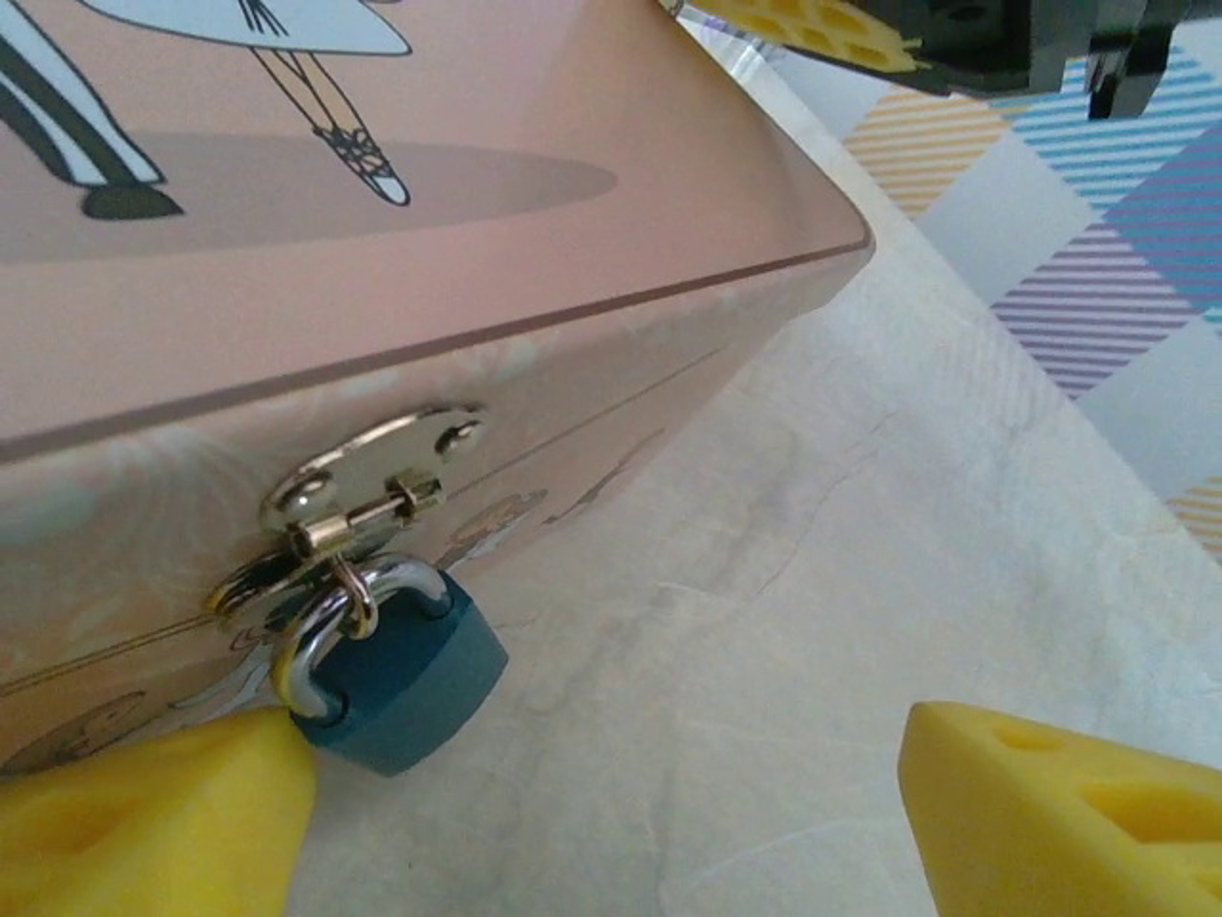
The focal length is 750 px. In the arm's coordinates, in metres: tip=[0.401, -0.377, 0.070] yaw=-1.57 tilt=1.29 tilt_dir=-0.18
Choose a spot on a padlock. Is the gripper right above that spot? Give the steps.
Padlock: pixel (405, 673)
Going straight down, the gripper lands at: (454, 851)
Offset right in the picture ≈ -0.026 m
Offset up in the picture ≈ 0.003 m
Picture right, in the arm's axes = (cos(yaw), sin(yaw)) = (cos(-1.57), sin(-1.57)) = (0.001, -1.000)
Picture up, in the arm's axes = (-sin(yaw), cos(yaw)) = (1.000, 0.001)
Move = offset right * picture right + offset up * picture up = -0.026 * (0.001, -1.000) + 0.003 * (1.000, 0.001) = (0.003, 0.026) m
New position = tip + move = (0.401, -0.377) + (0.003, 0.026) = (0.404, -0.351) m
Distance to move = sqrt(0.003^2 + 0.026^2) = 0.026 m
Lined up (within 0.02 m)? 0.026 >= 0.02, so no
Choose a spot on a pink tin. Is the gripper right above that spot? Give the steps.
Pink tin: pixel (575, 191)
Going straight down, the gripper lands at: (454, 851)
Offset right in the picture ≈ -0.029 m (as if seen from straight overhead; perspective puts the point's pixel right of the landing spot)
Offset up in the picture ≈ 0.046 m
Picture right, in the arm's axes = (cos(yaw), sin(yaw)) = (cos(-1.57), sin(-1.57)) = (0.001, -1.000)
Picture up, in the arm's axes = (-sin(yaw), cos(yaw)) = (1.000, 0.001)
Move = offset right * picture right + offset up * picture up = -0.029 * (0.001, -1.000) + 0.046 * (1.000, 0.001) = (0.046, 0.029) m
New position = tip + move = (0.401, -0.377) + (0.046, 0.029) = (0.447, -0.348) m
Distance to move = sqrt(0.046^2 + 0.029^2) = 0.054 m
Lined up (within 0.02 m)? 0.054 >= 0.02, so no
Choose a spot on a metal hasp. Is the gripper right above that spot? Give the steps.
Metal hasp: pixel (373, 488)
Going straight down, the gripper lands at: (454, 851)
Offset right in the picture ≈ -0.040 m
Offset up in the picture ≈ 0.006 m
Picture right, in the arm's axes = (cos(yaw), sin(yaw)) = (cos(-1.57), sin(-1.57)) = (0.001, -1.000)
Picture up, in the arm's axes = (-sin(yaw), cos(yaw)) = (1.000, 0.001)
Move = offset right * picture right + offset up * picture up = -0.040 * (0.001, -1.000) + 0.006 * (1.000, 0.001) = (0.006, 0.040) m
New position = tip + move = (0.401, -0.377) + (0.006, 0.040) = (0.407, -0.337) m
Distance to move = sqrt(0.006^2 + 0.040^2) = 0.040 m
Lined up (within 0.02 m)? 0.040 >= 0.02, so no
